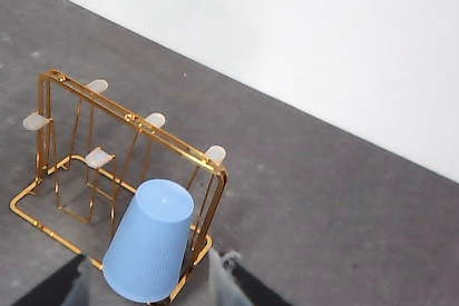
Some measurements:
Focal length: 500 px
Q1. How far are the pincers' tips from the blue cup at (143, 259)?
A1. 343 mm.

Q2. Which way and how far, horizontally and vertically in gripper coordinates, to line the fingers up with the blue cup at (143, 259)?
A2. 15 mm to the left / 178 mm down.

